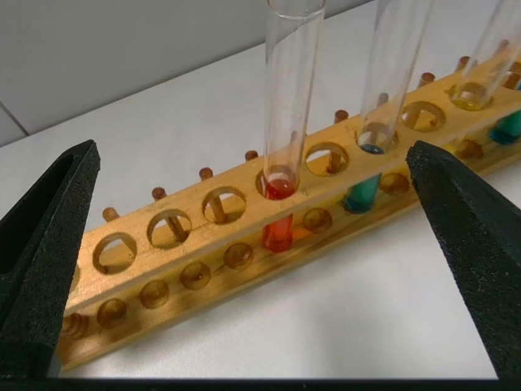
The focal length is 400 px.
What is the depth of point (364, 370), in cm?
22.7
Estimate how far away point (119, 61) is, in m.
0.35
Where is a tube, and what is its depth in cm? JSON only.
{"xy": [294, 2], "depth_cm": 12.6}
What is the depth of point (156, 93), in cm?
37.7
